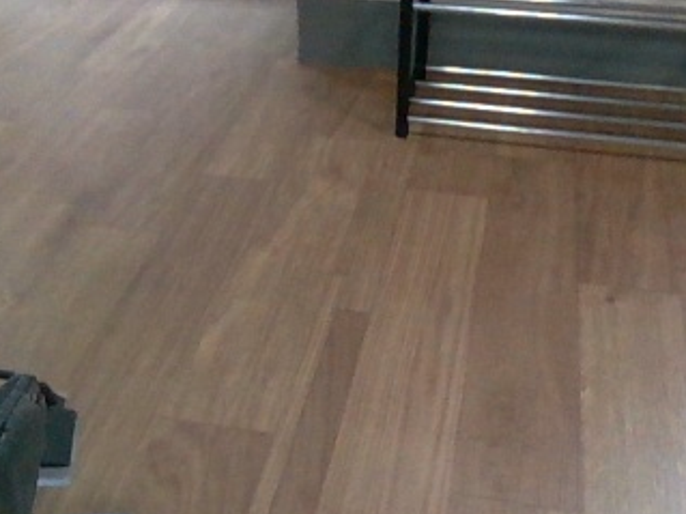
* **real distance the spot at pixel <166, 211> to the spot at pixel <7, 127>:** 36cm.
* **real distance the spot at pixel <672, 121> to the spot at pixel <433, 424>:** 74cm.
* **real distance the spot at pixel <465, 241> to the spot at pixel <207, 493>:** 45cm.
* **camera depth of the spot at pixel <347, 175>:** 115cm.
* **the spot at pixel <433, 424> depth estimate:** 78cm.
